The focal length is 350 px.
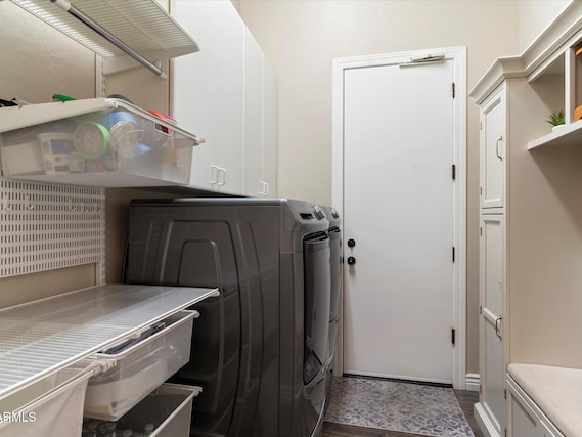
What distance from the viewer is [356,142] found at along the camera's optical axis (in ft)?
9.23

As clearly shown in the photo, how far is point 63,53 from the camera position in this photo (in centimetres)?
119

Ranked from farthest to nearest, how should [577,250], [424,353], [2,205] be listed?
[424,353] → [577,250] → [2,205]

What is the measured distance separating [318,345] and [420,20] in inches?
99.8

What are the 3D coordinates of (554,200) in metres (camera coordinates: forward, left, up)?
(1.67, -1.24, 0.09)

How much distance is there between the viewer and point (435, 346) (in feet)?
8.74

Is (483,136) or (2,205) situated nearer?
(2,205)

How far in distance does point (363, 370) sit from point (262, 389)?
1689 mm

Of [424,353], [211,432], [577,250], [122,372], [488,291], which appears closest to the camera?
[122,372]

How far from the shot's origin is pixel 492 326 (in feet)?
6.40

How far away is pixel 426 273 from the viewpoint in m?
2.68

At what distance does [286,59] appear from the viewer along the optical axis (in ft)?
9.68

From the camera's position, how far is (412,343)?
106 inches

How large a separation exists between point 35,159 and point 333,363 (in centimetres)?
231

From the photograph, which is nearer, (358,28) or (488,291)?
(488,291)

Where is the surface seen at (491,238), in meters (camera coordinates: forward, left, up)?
(1.97, -1.11, -0.11)

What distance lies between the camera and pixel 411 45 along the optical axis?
274 centimetres

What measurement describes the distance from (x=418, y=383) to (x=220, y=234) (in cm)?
214

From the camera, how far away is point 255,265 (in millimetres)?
1336

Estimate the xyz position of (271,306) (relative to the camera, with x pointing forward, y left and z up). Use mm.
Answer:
(1320, 73, -329)

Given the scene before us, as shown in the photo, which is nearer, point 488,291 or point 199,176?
point 199,176

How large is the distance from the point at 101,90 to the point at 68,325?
0.92 meters

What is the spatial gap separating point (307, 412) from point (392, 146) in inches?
79.5
